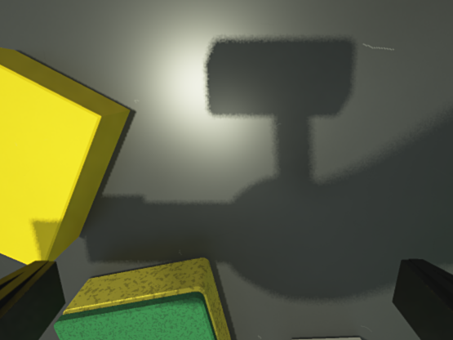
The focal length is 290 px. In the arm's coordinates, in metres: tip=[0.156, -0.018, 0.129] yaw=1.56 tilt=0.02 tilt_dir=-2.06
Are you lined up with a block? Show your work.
Block: pixel (32, 153)
Going straight down, the gripper lands at: (230, 214)
Gap right in the picture ≈ -0.067 m
Gap up in the picture ≈ 0.035 m
Picture right, in the arm's axes = (cos(yaw), sin(yaw)) = (cos(1.56), sin(1.56)) = (0.011, 1.000)
Picture up, in the arm's axes = (-sin(yaw), cos(yaw)) = (-1.000, 0.011)
Move = gap right × picture right + gap up × picture up = -0.067 × (0.011, 1.000) + 0.035 × (-1.000, 0.011) = (-0.036, -0.067) m
Goal = tip + move = (0.156, -0.018) + (-0.036, -0.067) = (0.120, -0.085) m
Length of the move = √((-0.036)² + (-0.067)²) = 0.076 m
Lined up (within 0.02 m)? 0.076 ≥ 0.02, so no
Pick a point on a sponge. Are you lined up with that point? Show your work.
Sponge: pixel (149, 326)
Going straight down, the gripper lands at: (230, 214)
Gap right in the picture ≈ -0.033 m
Gap up in the picture ≈ -0.036 m
Picture right, in the arm's axes = (cos(yaw), sin(yaw)) = (cos(1.56), sin(1.56)) = (0.011, 1.000)
Picture up, in the arm's axes = (-sin(yaw), cos(yaw)) = (-1.000, 0.011)
Move = gap right × picture right + gap up × picture up = -0.033 × (0.011, 1.000) + (-0.036) × (-1.000, 0.011) = (0.036, -0.033) m
Goal = tip + move = (0.156, -0.018) + (0.036, -0.033) = (0.192, -0.051) m
Length of the move = √(0.036² + (-0.033)²) = 0.049 m
Lined up (within 0.02 m)? 0.049 ≥ 0.02, so no
